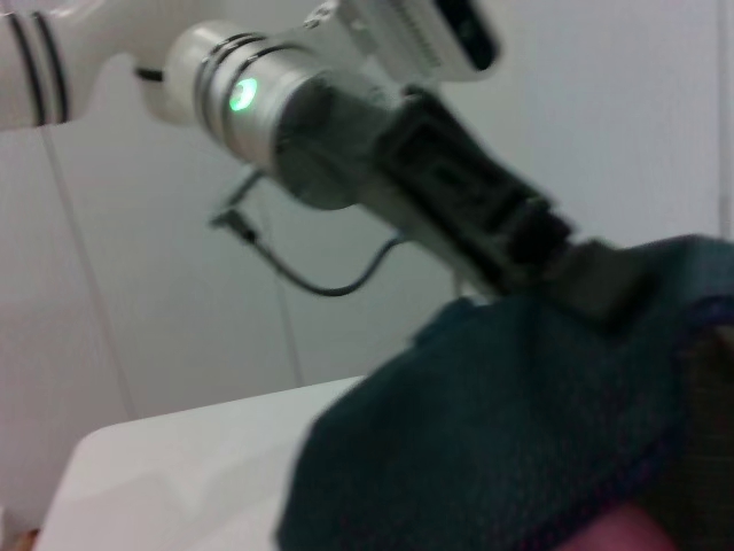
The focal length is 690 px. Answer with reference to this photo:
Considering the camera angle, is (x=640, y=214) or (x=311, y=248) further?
(x=311, y=248)

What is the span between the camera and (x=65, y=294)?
1.27 m

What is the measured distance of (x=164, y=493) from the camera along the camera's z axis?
55.2 cm

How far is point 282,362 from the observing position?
1364 millimetres

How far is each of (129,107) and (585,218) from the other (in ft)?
2.56

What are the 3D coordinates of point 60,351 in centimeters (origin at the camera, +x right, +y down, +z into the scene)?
(-58.8, 13.9, 131.0)

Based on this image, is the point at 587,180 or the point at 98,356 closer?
the point at 587,180

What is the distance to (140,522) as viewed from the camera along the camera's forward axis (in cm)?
52.2

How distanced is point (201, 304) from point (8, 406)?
1.384 ft

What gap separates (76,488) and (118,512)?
2.28 inches

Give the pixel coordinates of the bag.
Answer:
(482, 449)

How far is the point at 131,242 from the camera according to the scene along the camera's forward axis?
1.25 metres

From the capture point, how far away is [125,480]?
573 mm

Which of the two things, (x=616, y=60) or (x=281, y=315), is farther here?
(x=281, y=315)

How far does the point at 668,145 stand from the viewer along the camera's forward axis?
599mm

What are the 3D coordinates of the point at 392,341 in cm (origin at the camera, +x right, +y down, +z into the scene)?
(3.6, 12.7, 137.6)

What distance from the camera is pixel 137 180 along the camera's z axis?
3.962 feet

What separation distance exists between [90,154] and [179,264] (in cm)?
23.9
